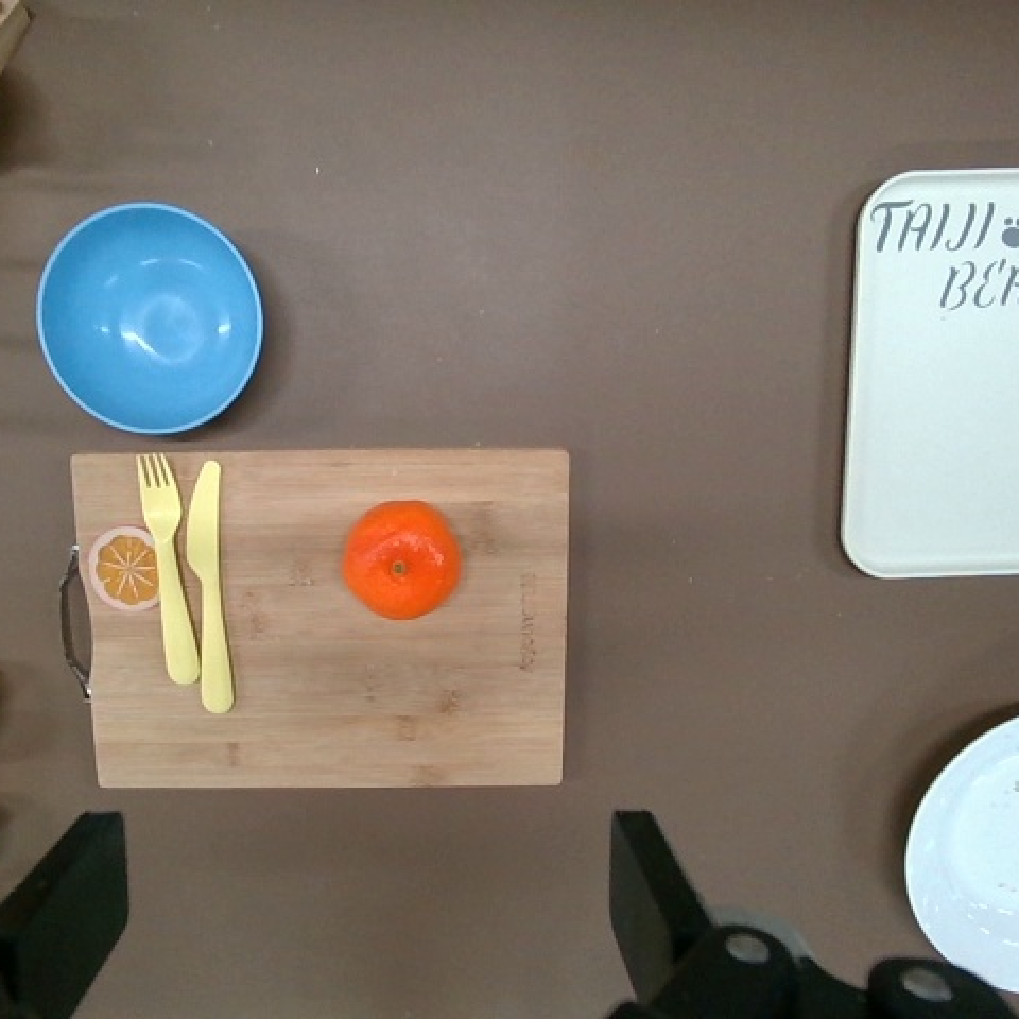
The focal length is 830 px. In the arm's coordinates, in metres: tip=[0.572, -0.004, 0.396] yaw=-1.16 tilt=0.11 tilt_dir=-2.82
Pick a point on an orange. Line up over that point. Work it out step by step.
Orange: pixel (404, 561)
Where the gripper would land: (411, 506)
Offset right in the image ≈ -0.005 m
Offset up in the image ≈ -0.028 m
Image right, in the arm's axes = (cos(yaw), sin(yaw)) = (cos(-1.16), sin(-1.16)) = (0.399, -0.917)
Image up, in the arm's axes = (-sin(yaw), cos(yaw)) = (0.917, 0.399)
Move = offset right × image right + offset up × image up = -0.005 × (0.399, -0.917) + (-0.028) × (0.917, 0.399) = (-0.028, -0.007) m
New position = tip + move = (0.572, -0.004) + (-0.028, -0.007) = (0.544, -0.011) m
Distance to move = √((-0.028)² + (-0.007)²) = 0.029 m
Lined up already (within 0.02 m)? 0.029 ≥ 0.02, so no
